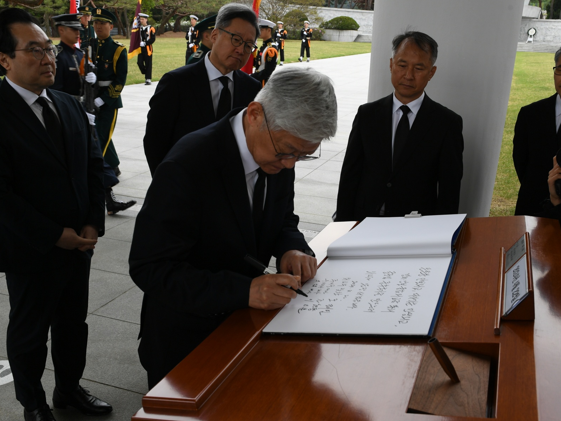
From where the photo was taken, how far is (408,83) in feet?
8.95

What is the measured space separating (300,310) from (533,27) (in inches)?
1580

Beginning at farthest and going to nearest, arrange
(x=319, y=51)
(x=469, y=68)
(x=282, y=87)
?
(x=319, y=51) > (x=469, y=68) > (x=282, y=87)

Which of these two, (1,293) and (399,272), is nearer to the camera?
(399,272)

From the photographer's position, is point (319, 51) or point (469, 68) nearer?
point (469, 68)

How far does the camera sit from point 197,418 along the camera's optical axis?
956 millimetres

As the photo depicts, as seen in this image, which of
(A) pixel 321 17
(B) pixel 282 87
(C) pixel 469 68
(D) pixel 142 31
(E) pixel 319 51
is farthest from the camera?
(A) pixel 321 17

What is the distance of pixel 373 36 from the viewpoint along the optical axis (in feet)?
11.4

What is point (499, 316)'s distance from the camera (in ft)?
3.96

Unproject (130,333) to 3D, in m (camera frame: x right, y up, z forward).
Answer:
(-0.84, -0.70, 3.08)

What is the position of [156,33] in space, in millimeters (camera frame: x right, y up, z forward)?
(-8103, 11643, 36042)

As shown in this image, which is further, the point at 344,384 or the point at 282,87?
the point at 282,87

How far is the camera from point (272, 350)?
117 cm

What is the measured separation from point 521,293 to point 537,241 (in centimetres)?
67

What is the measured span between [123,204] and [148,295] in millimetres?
3815

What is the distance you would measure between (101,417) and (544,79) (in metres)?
19.0

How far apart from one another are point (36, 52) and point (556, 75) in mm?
2655

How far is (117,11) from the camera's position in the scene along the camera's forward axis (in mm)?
29839

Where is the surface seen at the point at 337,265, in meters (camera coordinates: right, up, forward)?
(0.17, -0.17, 1.62)

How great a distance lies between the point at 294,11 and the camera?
121 ft

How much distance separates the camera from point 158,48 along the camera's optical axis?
26.5 metres

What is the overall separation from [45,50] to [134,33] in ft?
36.2

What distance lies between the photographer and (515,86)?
637 inches
